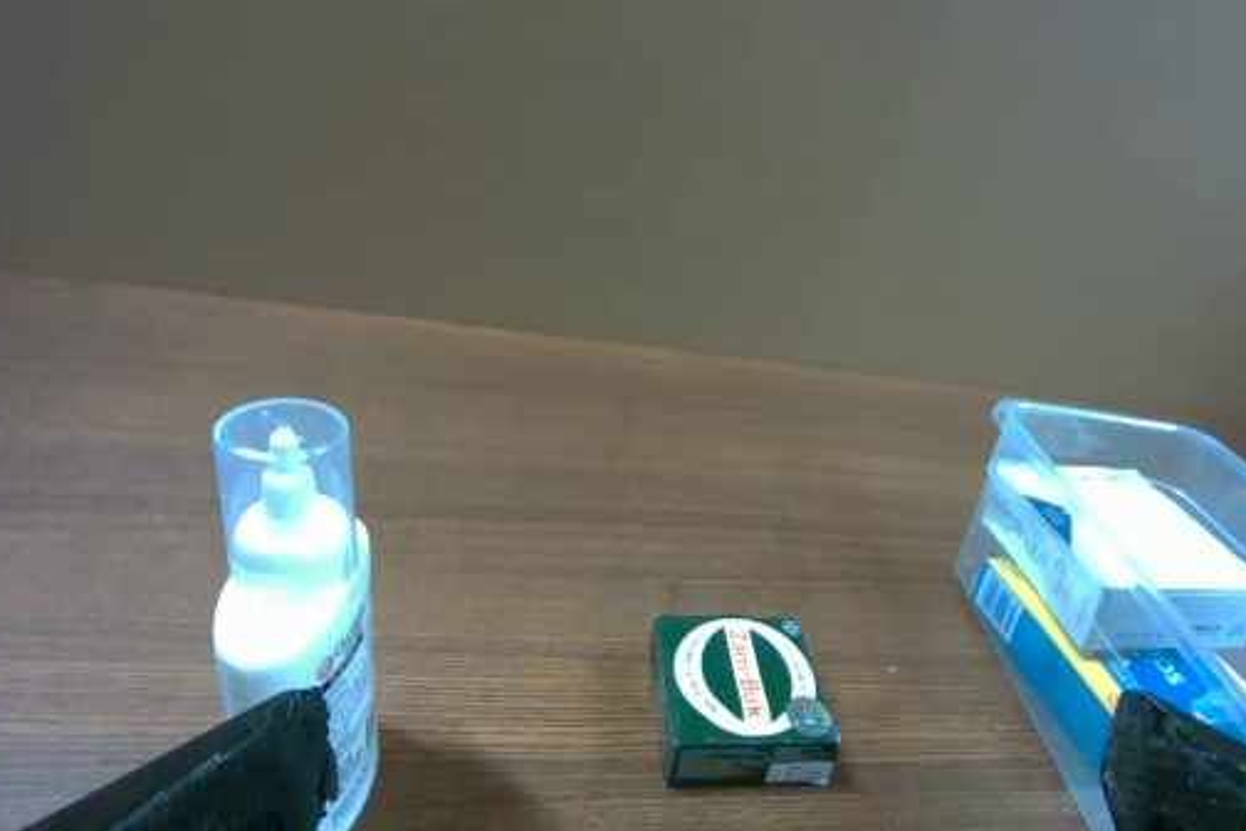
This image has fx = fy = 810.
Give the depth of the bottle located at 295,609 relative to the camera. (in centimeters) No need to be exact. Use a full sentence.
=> In this image, the depth of the bottle located at 295,609 is roughly 20 cm.
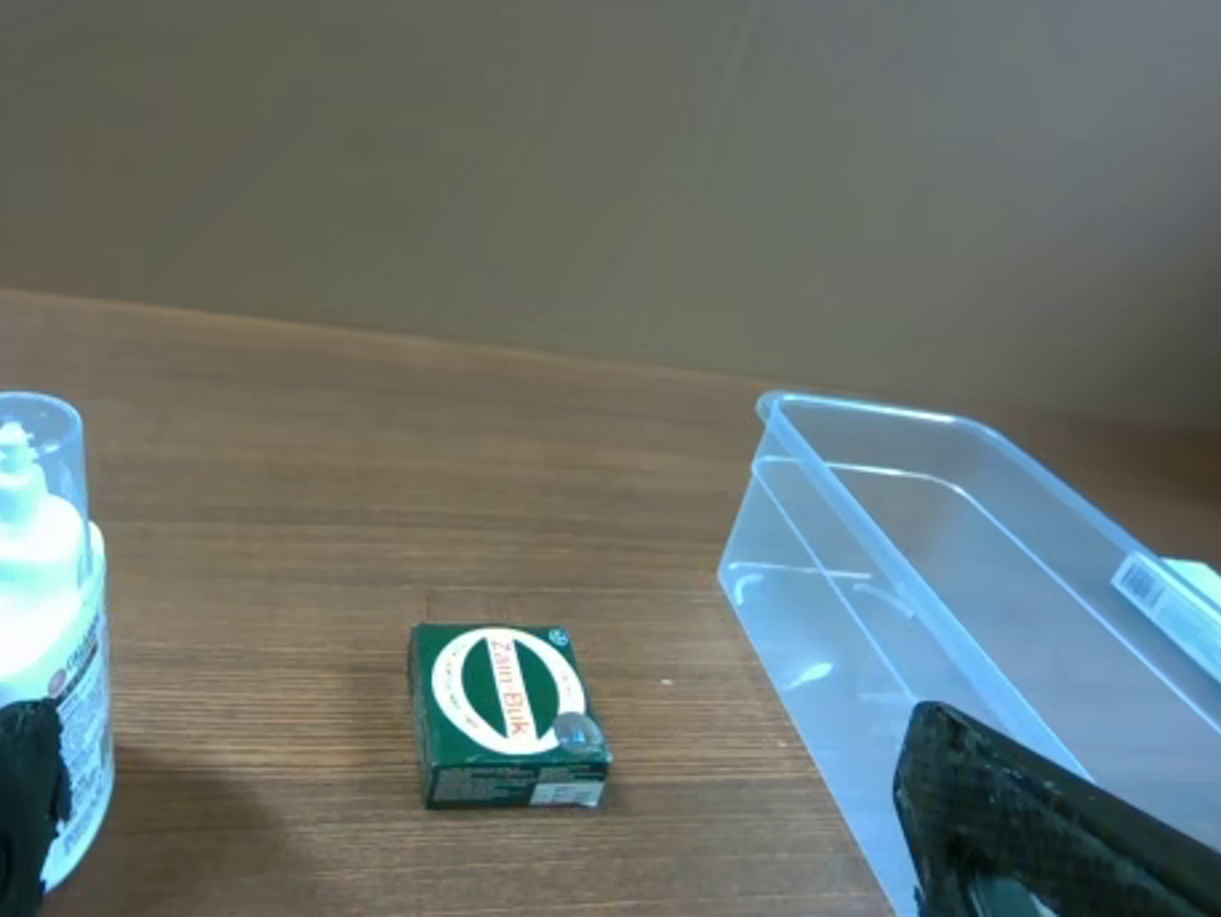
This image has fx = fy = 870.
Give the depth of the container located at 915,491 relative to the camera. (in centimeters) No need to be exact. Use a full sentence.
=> In this image, the depth of the container located at 915,491 is roughly 43 cm.
